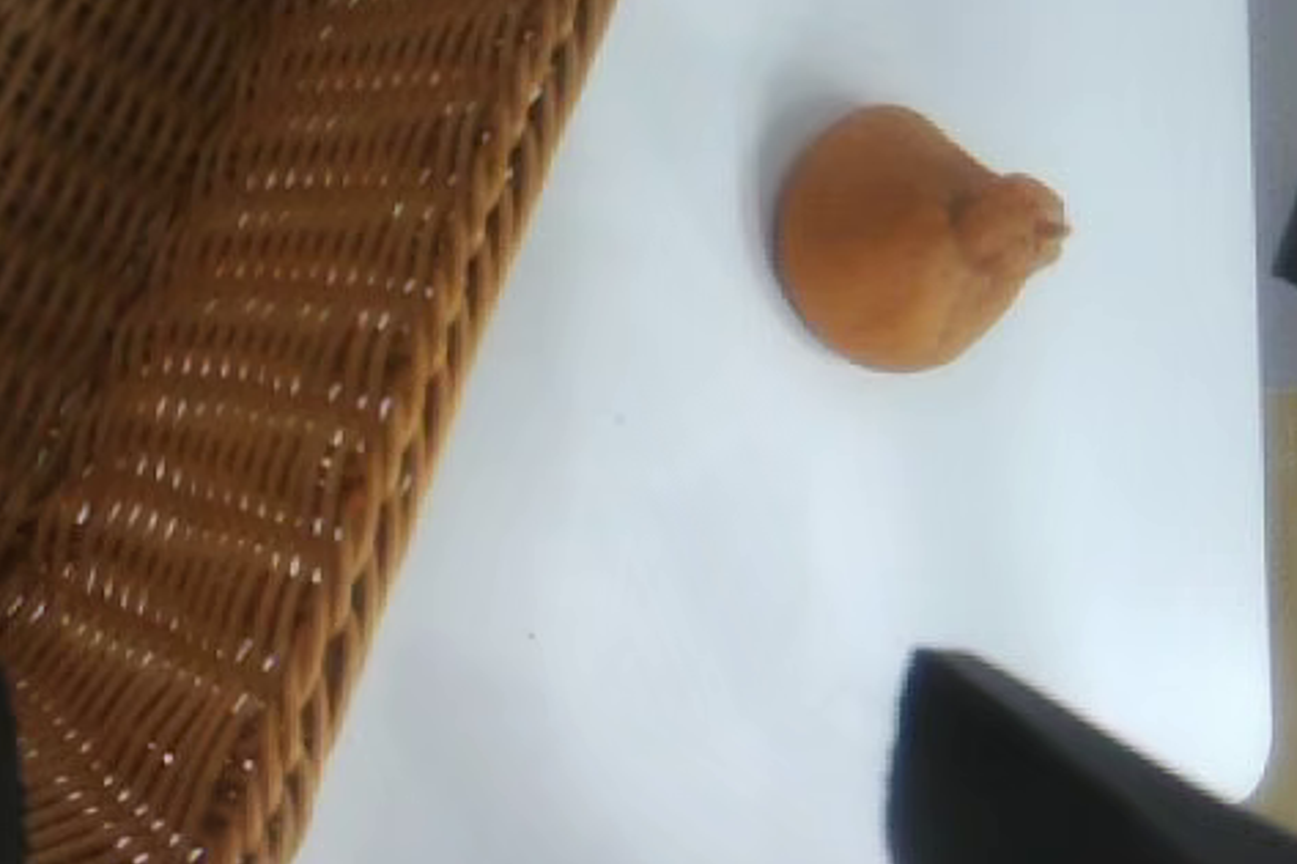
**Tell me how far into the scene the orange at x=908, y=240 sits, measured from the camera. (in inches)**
16.6 inches

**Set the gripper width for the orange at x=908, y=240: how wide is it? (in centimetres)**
8.1 centimetres

